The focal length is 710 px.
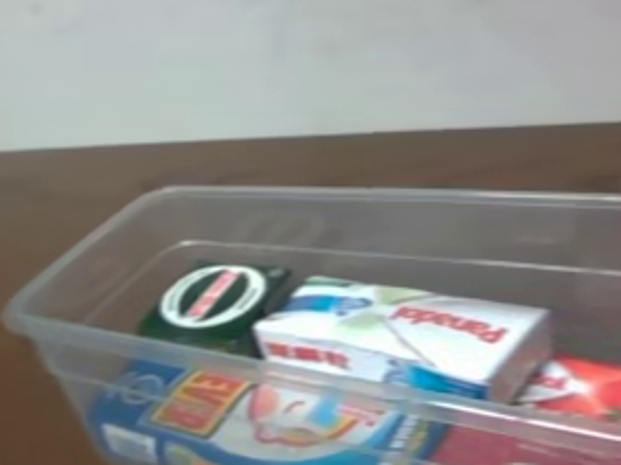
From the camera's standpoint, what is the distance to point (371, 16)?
0.610 meters

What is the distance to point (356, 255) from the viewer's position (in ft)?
1.153

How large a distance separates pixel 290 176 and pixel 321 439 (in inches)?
14.00

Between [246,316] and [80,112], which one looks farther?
[80,112]

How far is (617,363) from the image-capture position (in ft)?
1.067

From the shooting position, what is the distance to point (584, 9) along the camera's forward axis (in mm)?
546

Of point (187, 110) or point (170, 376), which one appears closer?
point (170, 376)

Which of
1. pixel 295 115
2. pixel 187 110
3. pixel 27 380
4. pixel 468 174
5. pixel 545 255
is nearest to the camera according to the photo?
pixel 545 255

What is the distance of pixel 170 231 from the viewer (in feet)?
1.269

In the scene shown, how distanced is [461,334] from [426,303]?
0.028 meters

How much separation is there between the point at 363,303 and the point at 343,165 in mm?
310

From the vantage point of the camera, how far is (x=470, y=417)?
20.5 centimetres

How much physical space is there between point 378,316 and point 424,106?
0.360 m

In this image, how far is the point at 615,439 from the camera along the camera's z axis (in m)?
0.191

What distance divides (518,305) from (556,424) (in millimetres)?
105

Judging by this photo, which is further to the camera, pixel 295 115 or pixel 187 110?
pixel 187 110

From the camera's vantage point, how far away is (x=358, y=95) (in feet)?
2.136

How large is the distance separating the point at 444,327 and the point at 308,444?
7.4cm

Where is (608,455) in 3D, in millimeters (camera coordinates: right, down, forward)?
(78, 59, 194)

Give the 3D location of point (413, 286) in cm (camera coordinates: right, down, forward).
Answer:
(4.8, 2.6, 34.7)

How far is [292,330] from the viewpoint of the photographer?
0.321 m

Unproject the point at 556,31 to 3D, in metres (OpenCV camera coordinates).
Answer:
(0.179, -0.147, 0.561)

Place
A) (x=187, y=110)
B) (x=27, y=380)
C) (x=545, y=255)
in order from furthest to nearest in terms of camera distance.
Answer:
(x=187, y=110) → (x=27, y=380) → (x=545, y=255)
